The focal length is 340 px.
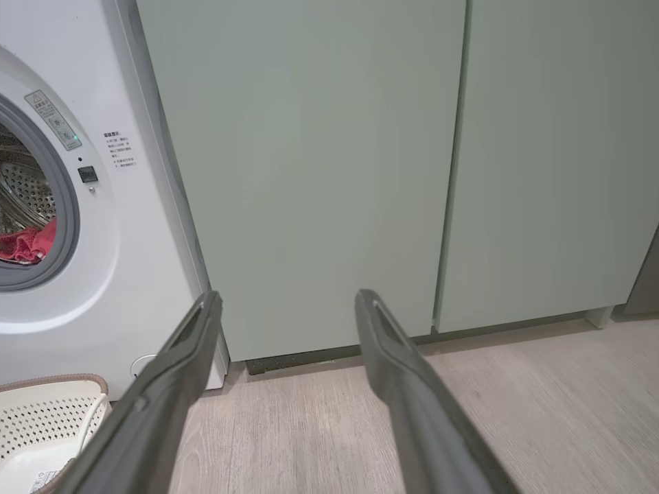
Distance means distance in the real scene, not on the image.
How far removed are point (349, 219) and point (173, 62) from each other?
343mm

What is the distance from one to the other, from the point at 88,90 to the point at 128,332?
406 mm

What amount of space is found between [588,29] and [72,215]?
82.0cm

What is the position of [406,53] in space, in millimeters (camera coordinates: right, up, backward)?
(103, 264, -496)

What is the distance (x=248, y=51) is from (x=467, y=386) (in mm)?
723

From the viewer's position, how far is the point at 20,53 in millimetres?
382

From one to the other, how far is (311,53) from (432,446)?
19.89 inches

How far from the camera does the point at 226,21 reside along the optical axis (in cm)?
43.2

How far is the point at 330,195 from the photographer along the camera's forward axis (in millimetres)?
560

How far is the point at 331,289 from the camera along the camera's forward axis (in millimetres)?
640

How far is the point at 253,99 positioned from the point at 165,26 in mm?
137

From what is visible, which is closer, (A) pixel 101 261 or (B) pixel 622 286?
(A) pixel 101 261

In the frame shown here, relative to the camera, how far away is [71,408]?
574mm

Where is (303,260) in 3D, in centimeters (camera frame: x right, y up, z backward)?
(-4.7, -2.4, -60.0)

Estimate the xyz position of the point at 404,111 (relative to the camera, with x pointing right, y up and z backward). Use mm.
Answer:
(109, 198, -529)

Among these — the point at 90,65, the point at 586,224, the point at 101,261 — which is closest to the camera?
the point at 90,65

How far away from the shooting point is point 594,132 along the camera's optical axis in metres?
0.60

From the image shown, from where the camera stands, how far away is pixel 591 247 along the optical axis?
70.9cm

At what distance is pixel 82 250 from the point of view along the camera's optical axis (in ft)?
1.71

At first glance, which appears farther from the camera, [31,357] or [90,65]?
[31,357]

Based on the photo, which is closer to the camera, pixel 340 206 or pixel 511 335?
pixel 340 206

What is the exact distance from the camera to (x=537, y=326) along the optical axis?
0.88 meters

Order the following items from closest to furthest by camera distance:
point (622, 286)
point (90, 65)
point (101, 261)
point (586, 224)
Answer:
point (90, 65)
point (101, 261)
point (586, 224)
point (622, 286)
